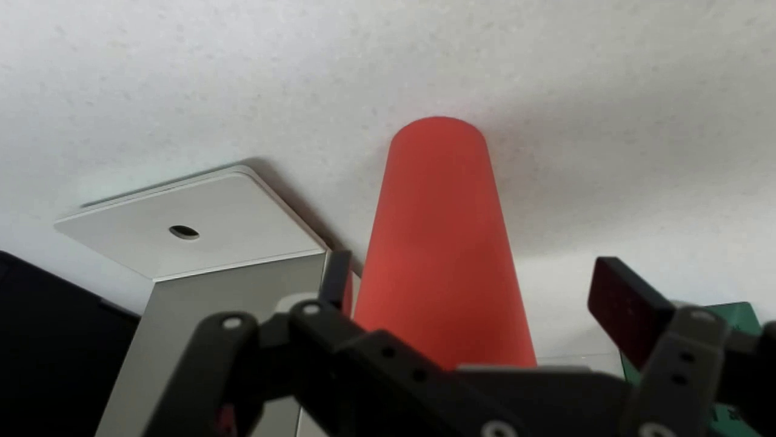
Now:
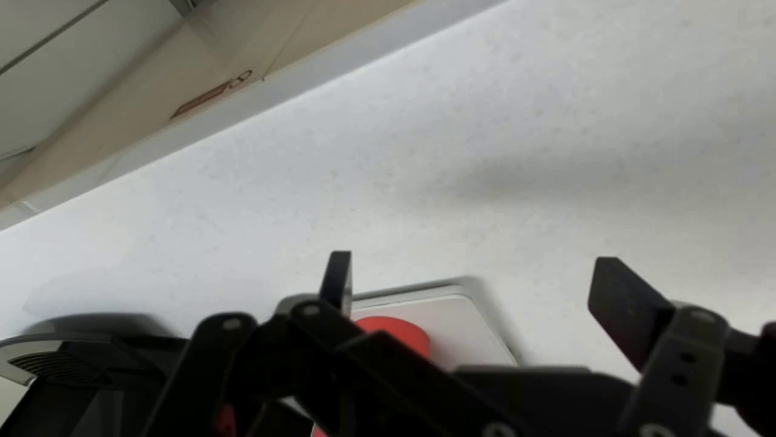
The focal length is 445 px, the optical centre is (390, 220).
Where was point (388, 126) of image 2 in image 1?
out of view
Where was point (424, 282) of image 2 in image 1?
[216, 167]
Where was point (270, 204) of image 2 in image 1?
[5, 72]
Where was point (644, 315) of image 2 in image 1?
on the gripper
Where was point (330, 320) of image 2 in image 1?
on the gripper
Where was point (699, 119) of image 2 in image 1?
out of view
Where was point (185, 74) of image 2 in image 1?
out of view
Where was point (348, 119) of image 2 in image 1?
out of view
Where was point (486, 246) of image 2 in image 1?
[260, 120]
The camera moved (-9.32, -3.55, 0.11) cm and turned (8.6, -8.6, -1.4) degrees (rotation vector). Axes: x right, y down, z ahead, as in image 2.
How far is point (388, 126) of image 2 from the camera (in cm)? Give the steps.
Same point in image 1: out of view, so can't triangulate
Depth by eye ≈ 21.9 cm
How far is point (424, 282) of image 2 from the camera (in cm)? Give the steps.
Same point in image 1: (216, 167)
Lens distortion: small
Without the rotation = (216, 167) rotated by (-8.6, 8.6, 1.4) degrees = (291, 232)
Parallax in x = 291 − 424 = -133 px
Pixels from centre = 291 − 390 = -99 px
Depth = (focal length × move right − pixels from centre × move ahead) / parallax = (445 × (-9.32) − (-99) × 0.11) / (-133) = (-4147.4 − (-10.89)) / (-133) = -4136.51 / (-133) = 31.1 cm
